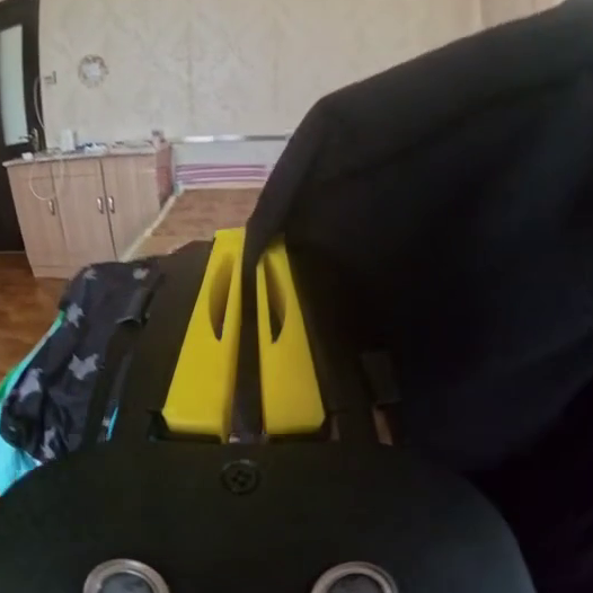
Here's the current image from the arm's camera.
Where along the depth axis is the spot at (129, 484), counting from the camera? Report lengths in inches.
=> I'd estimate 1.9 inches.
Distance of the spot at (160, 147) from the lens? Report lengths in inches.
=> That's 87.8 inches.
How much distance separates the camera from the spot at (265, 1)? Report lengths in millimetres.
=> Roughly 1873 millimetres from the viewpoint.
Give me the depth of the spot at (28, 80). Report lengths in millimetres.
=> Approximately 1819 millimetres.
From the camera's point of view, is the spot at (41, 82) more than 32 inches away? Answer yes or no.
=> Yes
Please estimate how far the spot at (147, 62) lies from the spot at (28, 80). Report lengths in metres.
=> ~1.306 metres
